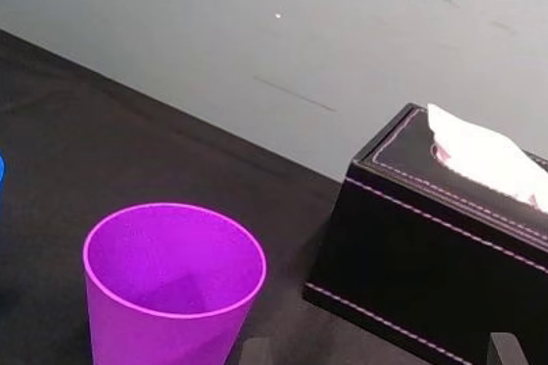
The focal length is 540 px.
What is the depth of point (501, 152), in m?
0.306
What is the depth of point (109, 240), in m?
0.200
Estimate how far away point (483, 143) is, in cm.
30.9
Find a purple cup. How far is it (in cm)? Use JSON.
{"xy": [172, 269], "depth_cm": 23.0}
